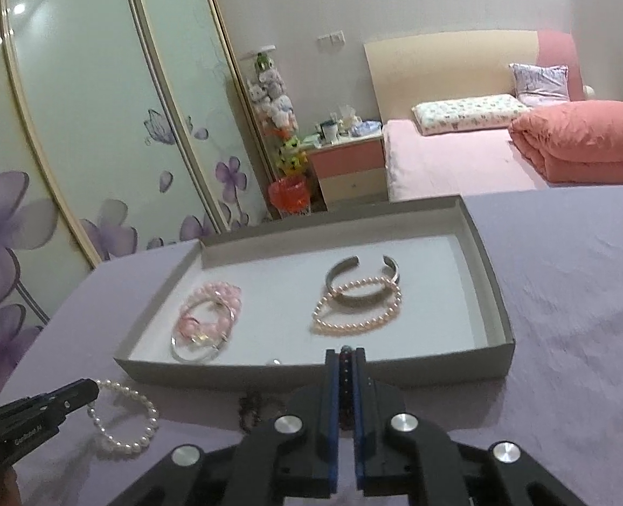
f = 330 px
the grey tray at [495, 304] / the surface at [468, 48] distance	2.11 meters
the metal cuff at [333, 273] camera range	0.31 meters
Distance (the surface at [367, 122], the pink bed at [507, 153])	1.04 meters
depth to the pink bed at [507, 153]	1.19 meters
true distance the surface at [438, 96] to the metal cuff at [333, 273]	1.98 meters
